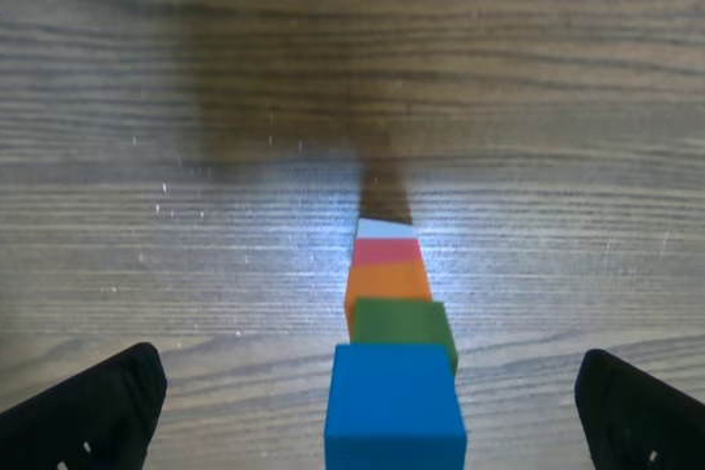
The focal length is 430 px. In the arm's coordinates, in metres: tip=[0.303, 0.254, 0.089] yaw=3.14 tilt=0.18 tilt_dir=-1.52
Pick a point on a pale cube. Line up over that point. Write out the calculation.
Pale cube: pixel (385, 229)
Going straight down, the gripper lands at: (370, 370)
Offset right in the picture ≈ 0.005 m
Offset up in the picture ≈ 0.005 m
Picture right, in the arm's axes = (cos(yaw), sin(yaw)) = (cos(3.14), sin(3.14)) = (-1.000, 0.002)
Picture up, in the arm's axes = (-sin(yaw), cos(yaw)) = (-0.002, -1.000)
Move = offset right × picture right + offset up × picture up = 0.005 × (-1.000, 0.002) + 0.005 × (-0.002, -1.000) = (-0.005, -0.005) m
Target = tip + move = (0.303, 0.254) + (-0.005, -0.005) = (0.298, 0.249) m
Length of the move = √((-0.005)² + (-0.005)²) = 0.007 m
Lined up before the move (within 0.02 m)? 0.007 < 0.02, so yes
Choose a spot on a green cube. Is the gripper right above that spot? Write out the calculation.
Green cube: pixel (404, 324)
Going straight down, the gripper lands at: (370, 370)
Offset right in the picture ≈ 0.009 m
Offset up in the picture ≈ 0.003 m
Picture right, in the arm's axes = (cos(yaw), sin(yaw)) = (cos(3.14), sin(3.14)) = (-1.000, 0.002)
Picture up, in the arm's axes = (-sin(yaw), cos(yaw)) = (-0.002, -1.000)
Move = offset right × picture right + offset up × picture up = 0.009 × (-1.000, 0.002) + 0.003 × (-0.002, -1.000) = (-0.009, -0.003) m
Target = tip + move = (0.303, 0.254) + (-0.009, -0.003) = (0.294, 0.251) m
Length of the move = √((-0.009)² + (-0.003)²) = 0.009 m
Lined up (within 0.02 m)? 0.009 < 0.02, so yes
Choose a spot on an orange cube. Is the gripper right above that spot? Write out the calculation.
Orange cube: pixel (388, 282)
Going straight down, the gripper lands at: (370, 370)
Offset right in the picture ≈ 0.005 m
Offset up in the picture ≈ 0.005 m
Picture right, in the arm's axes = (cos(yaw), sin(yaw)) = (cos(3.14), sin(3.14)) = (-1.000, 0.002)
Picture up, in the arm's axes = (-sin(yaw), cos(yaw)) = (-0.002, -1.000)
Move = offset right × picture right + offset up × picture up = 0.005 × (-1.000, 0.002) + 0.005 × (-0.002, -1.000) = (-0.005, -0.005) m
Target = tip + move = (0.303, 0.254) + (-0.005, -0.005) = (0.298, 0.249) m
Length of the move = √((-0.005)² + (-0.005)²) = 0.007 m
Lined up (within 0.02 m)? 0.007 < 0.02, so yes
